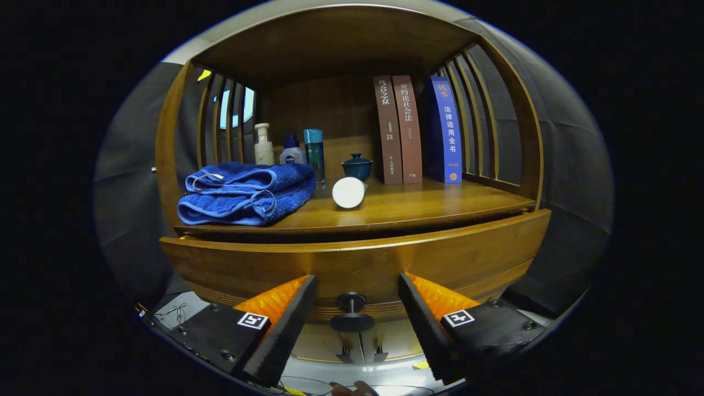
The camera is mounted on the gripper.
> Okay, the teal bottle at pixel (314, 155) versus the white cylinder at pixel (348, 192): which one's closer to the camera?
That's the white cylinder.
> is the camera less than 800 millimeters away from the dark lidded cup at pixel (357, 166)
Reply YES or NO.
YES.
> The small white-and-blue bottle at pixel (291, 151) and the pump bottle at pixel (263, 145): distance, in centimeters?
About 6.7 centimeters.
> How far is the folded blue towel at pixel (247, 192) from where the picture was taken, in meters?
It's roughly 0.171 meters from the lens.
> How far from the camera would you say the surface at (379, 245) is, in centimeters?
It's about 12.6 centimeters away.
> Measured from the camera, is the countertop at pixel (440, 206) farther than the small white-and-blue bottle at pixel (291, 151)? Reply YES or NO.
NO.
